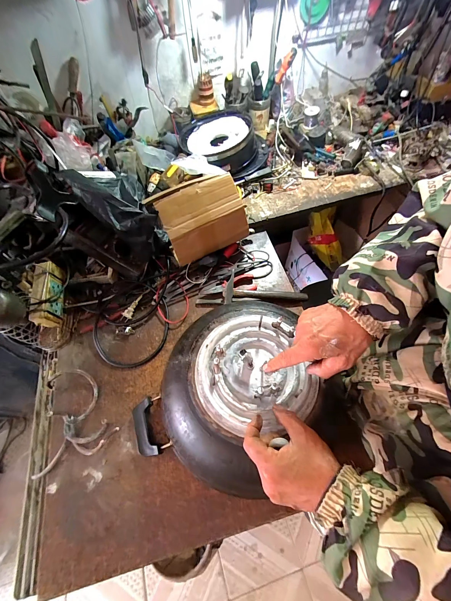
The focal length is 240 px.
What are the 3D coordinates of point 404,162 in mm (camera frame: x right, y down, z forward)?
(584, -450, 790)

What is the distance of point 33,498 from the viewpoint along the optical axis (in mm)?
442

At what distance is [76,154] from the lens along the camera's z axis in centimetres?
65.8

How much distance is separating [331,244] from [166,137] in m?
0.896

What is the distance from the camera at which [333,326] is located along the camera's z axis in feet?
0.991

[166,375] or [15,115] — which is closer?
[166,375]

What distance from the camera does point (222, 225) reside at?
600 mm

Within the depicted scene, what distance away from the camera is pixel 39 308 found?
47.6 centimetres

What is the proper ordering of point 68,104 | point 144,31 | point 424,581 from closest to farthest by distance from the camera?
1. point 424,581
2. point 144,31
3. point 68,104

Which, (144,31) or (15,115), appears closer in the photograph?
(15,115)

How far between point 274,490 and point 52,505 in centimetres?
41.4

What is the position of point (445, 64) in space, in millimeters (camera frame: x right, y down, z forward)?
(756, -813, 834)

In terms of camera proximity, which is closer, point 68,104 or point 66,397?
point 66,397

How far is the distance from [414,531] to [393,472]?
98mm

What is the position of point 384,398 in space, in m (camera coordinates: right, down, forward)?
(0.218, 0.134, 0.332)

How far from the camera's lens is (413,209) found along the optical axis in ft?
1.231

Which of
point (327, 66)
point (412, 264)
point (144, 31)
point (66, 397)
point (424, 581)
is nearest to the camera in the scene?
point (424, 581)

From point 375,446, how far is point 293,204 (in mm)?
637

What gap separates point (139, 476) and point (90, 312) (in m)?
0.382

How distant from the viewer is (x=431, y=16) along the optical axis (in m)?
0.708

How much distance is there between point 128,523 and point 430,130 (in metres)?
1.410

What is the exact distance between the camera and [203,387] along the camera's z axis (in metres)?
0.382

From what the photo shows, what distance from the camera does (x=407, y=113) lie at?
88.1 cm
